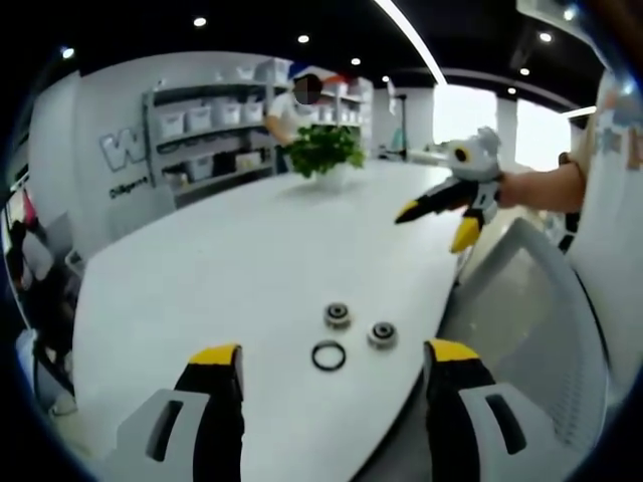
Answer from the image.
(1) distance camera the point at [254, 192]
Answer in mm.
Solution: about 1033 millimetres
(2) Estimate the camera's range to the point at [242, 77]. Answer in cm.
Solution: about 174.3 centimetres
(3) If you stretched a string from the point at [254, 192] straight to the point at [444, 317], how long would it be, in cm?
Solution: about 100.4 centimetres
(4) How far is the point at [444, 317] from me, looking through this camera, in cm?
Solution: about 33.8 centimetres
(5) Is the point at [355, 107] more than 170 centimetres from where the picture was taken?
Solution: yes
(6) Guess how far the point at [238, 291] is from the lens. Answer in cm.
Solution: about 38.0 centimetres
